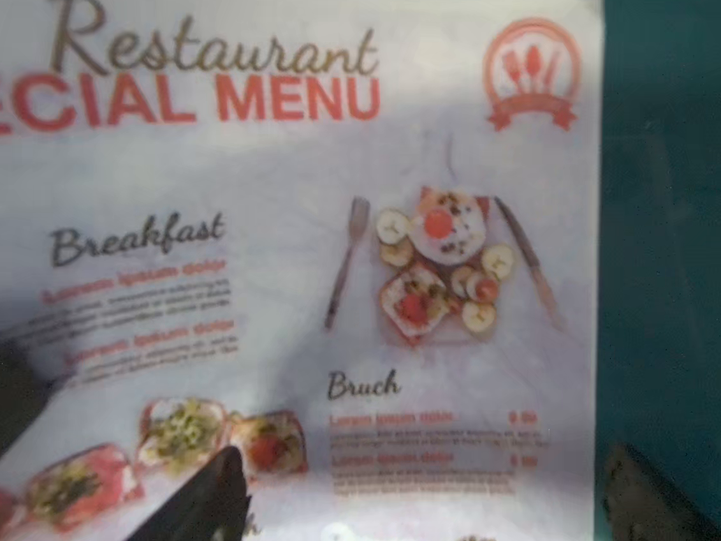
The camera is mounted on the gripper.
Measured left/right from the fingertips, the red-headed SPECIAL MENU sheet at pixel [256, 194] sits 38 millimetres left.
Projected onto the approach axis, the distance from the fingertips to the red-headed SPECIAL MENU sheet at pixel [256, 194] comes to 26 millimetres.
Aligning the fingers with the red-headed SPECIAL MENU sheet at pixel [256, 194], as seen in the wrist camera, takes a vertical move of 52 millimetres up.
